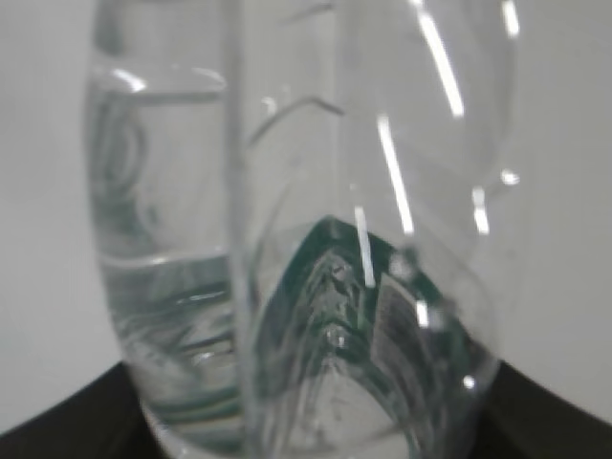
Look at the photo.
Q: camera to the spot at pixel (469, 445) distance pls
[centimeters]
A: 7.4 cm.
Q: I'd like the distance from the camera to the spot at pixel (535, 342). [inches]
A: 11.9 in.
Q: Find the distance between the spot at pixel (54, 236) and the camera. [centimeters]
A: 34.0 cm.
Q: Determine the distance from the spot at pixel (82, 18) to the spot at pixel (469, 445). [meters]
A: 0.386 m.
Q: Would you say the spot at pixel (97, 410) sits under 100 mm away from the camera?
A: Yes.
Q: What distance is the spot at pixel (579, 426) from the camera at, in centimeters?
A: 6.5 cm.
